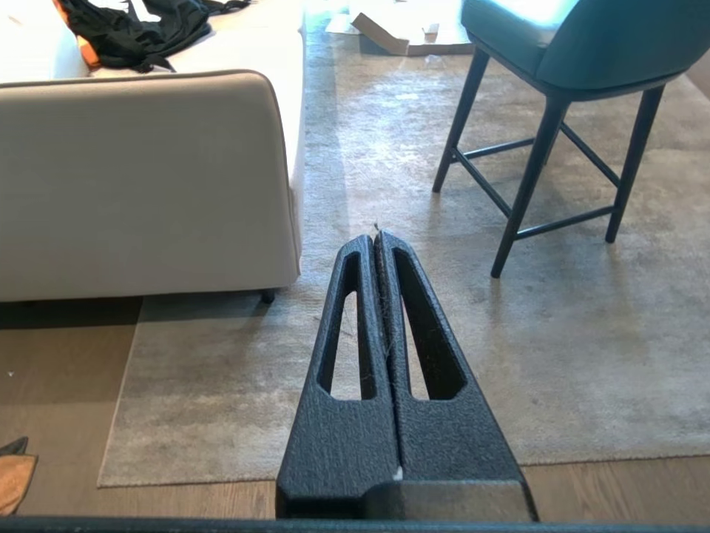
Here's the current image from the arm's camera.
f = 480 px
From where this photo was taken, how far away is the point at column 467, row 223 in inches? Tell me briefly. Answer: About 56.4 inches.
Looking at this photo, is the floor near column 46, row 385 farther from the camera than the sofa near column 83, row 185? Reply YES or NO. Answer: YES
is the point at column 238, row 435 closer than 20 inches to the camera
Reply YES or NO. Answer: NO
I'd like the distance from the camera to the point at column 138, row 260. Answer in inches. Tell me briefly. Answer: Around 39.4 inches.
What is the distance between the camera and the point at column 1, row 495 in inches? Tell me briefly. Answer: The depth is 37.3 inches.
